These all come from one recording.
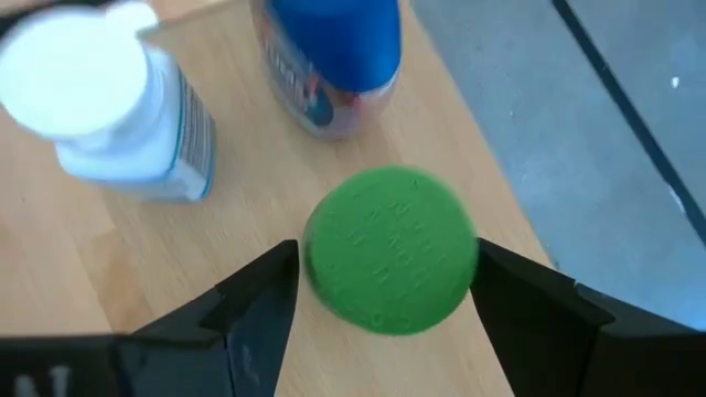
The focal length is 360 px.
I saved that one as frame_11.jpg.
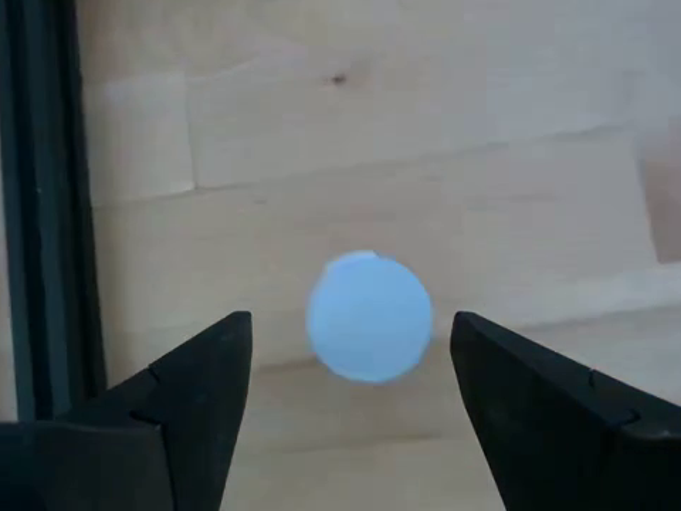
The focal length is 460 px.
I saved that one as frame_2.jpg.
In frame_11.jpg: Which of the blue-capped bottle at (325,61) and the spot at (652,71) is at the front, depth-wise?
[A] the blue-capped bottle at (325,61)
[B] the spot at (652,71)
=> [A]
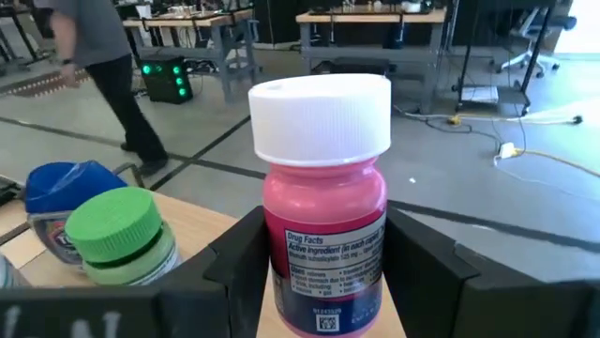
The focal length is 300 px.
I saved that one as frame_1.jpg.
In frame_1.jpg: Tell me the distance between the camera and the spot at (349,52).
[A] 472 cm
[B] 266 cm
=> [B]
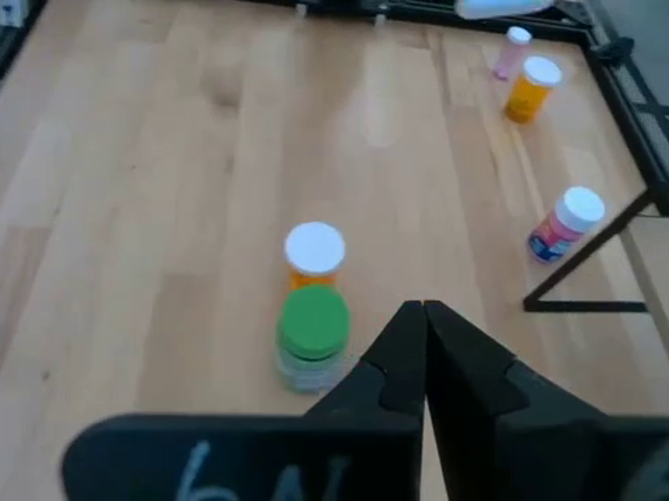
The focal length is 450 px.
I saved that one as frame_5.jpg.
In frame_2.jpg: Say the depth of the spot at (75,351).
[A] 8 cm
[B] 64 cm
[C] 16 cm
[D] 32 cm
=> [C]
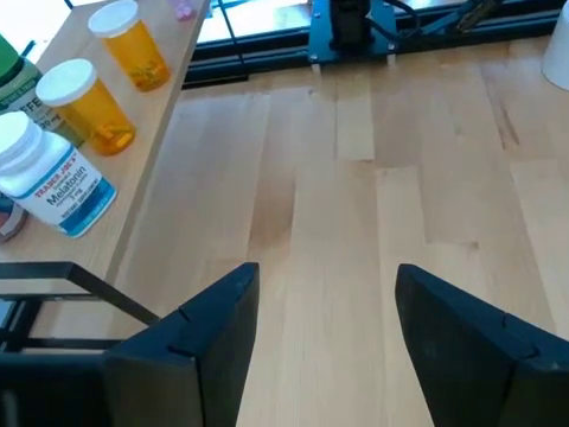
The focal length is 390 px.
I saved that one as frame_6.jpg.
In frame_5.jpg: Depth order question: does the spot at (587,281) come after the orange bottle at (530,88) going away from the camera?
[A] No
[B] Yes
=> [A]
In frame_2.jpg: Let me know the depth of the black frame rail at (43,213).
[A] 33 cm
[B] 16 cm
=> [B]
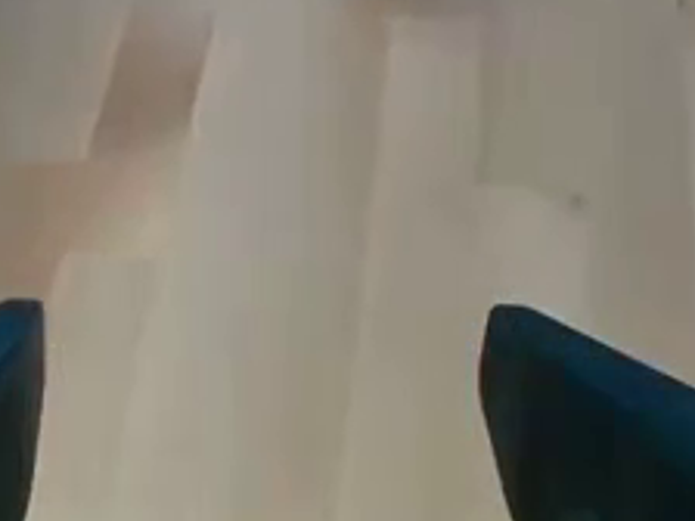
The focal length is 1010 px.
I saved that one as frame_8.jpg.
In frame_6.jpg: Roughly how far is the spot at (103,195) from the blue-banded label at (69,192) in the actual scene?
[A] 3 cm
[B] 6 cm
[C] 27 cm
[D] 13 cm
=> [A]
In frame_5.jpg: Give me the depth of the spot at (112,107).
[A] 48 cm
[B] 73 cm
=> [A]
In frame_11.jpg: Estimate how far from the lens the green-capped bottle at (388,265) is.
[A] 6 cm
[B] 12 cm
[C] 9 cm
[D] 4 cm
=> [C]
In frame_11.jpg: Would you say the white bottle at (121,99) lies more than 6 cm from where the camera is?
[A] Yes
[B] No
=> [A]
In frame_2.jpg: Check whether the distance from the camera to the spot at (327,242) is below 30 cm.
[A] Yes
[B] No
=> [A]
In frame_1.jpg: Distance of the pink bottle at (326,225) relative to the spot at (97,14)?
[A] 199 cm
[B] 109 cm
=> [A]
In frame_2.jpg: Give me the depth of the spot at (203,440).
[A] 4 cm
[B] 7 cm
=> [B]
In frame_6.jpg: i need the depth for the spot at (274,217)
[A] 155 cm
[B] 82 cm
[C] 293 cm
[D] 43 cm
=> [D]
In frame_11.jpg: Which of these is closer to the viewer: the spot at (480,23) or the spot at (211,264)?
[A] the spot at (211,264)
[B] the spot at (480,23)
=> [A]
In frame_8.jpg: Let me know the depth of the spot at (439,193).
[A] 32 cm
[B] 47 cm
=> [B]
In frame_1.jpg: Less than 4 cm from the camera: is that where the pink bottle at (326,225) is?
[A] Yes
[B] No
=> [B]
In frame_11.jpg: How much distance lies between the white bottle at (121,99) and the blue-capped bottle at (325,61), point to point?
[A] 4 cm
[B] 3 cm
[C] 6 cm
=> [C]
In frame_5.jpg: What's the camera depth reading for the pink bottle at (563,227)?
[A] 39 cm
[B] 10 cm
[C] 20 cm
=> [A]
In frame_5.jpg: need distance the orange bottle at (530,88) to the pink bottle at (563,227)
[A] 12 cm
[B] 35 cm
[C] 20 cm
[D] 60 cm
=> [C]
